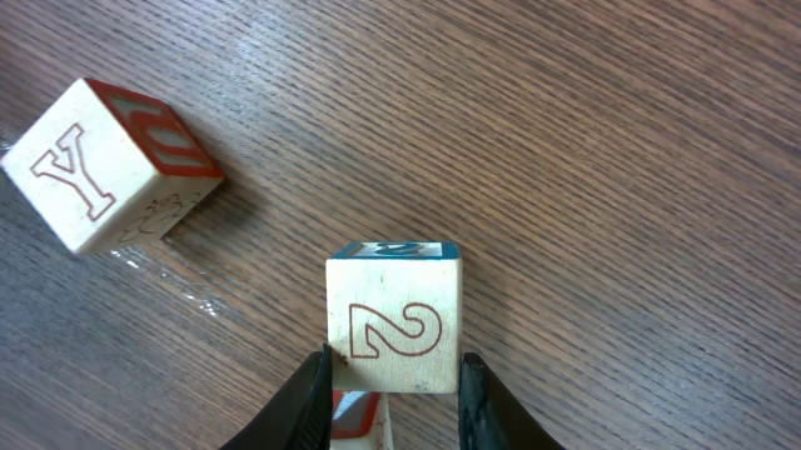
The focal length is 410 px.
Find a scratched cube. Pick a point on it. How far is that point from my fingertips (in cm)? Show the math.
Where the fingertips would meet: pixel (395, 373), depth: about 9.5 cm
Scratched cube: pixel (113, 170), depth: about 9.1 cm
Forward = object depth - fingertip depth = 9.1 - 9.5 = -0.4 cm
Right of the fingertips: about -6.4 cm
Down from the fingertips: about -4.7 cm
Straight-line distance = sqrt(forward^2 + right^2 + down^2) = sqrt((-0.4)^2 + (-6.4)^2 + (-4.7)^2) = 8.0 cm
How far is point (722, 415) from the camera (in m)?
0.111
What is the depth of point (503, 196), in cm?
11.2
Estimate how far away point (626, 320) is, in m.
0.111
